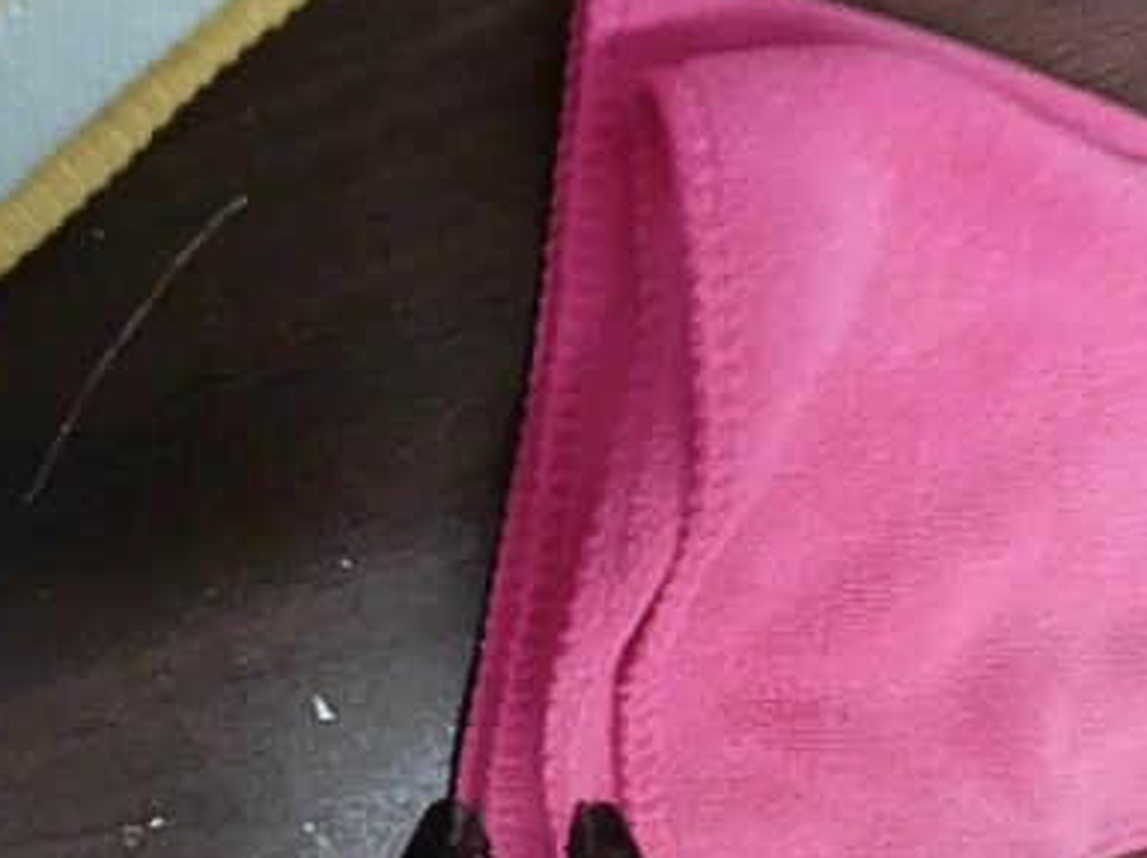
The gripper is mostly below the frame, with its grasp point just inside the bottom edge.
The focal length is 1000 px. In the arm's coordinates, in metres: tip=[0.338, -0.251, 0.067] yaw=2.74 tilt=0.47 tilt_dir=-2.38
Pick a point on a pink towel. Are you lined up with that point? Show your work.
Pink towel: at (972, 528)
Spot straight below the gripper: (449, 675)
Offset right in the picture ≈ 0.083 m
Offset up in the picture ≈ 0.021 m
Picture right, in the arm's axes = (cos(yaw), sin(yaw)) = (cos(2.74), sin(2.74)) = (-0.920, 0.391)
Picture up, in the arm's axes = (-sin(yaw), cos(yaw)) = (-0.391, -0.920)
Move = offset right × picture right + offset up × picture up = 0.083 × (-0.920, 0.391) + 0.021 × (-0.391, -0.920) = (-0.085, 0.013) m
Goal = tip + move = (0.338, -0.251) + (-0.085, 0.013) = (0.253, -0.238) m
Distance to move = √((-0.085)² + 0.013²) = 0.086 m
Lined up (within 0.02 m)? 0.086 ≥ 0.02, so no
